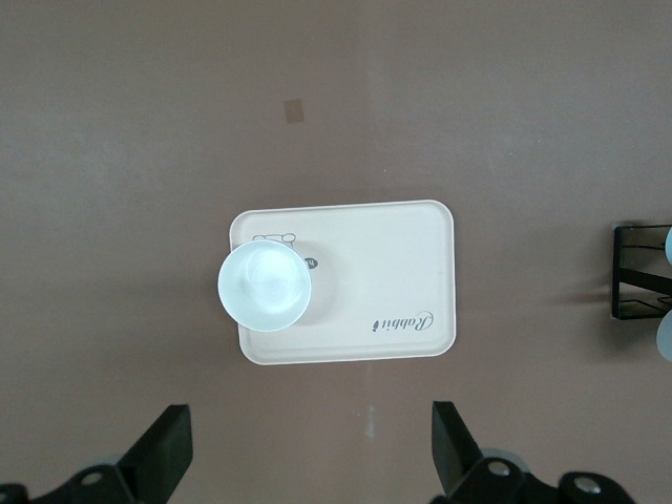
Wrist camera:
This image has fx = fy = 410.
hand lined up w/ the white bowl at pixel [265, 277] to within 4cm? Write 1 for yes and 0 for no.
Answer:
0
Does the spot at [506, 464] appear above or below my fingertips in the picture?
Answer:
below
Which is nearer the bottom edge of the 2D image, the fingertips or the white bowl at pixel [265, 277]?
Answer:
the fingertips
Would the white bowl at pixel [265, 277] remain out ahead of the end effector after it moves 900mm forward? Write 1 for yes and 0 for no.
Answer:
0
